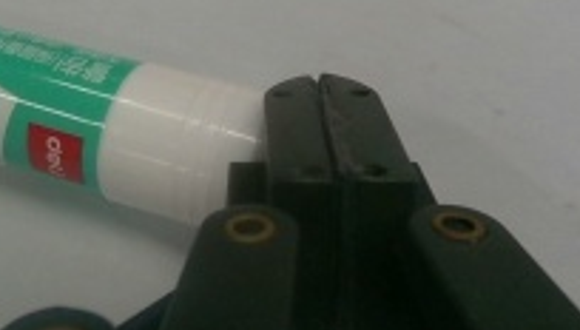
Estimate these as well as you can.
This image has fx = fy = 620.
Which lies at the greater depth: the point at (191,177) or the point at (425,81)?
=> My answer is the point at (425,81).
What distance separates the point at (183,177) from the camera? [mm]
=> 90 millimeters.
For this image, is the point at (55,283) less than 200 millimeters away from the camera?
=> Yes.
Can you tell me which is farther away, the point at (55,263) or the point at (197,152)?
=> Looks like the point at (55,263).
Depth of the point at (7,260) from the viewer? [mm]
=> The depth is 117 millimeters.
